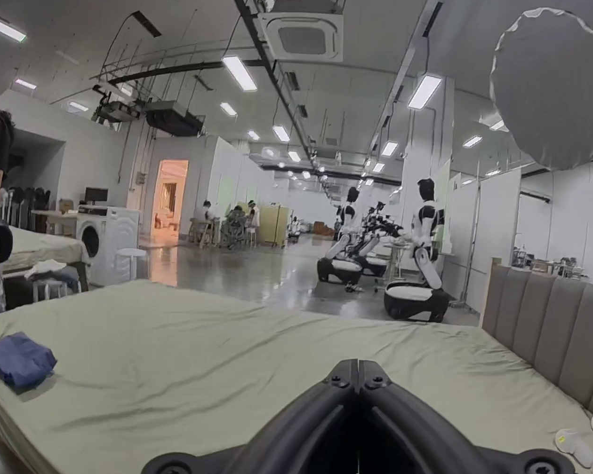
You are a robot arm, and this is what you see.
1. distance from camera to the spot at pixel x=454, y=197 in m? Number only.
3.98
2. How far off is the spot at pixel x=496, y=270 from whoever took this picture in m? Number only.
1.04
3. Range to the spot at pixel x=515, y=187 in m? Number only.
2.14
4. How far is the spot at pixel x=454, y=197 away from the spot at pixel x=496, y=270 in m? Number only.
3.51
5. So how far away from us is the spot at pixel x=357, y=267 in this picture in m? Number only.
4.21
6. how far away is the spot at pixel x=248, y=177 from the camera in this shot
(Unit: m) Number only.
8.59
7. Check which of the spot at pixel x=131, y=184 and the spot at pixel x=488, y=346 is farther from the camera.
spot at pixel x=131, y=184
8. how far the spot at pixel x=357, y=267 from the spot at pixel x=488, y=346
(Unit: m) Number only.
3.37
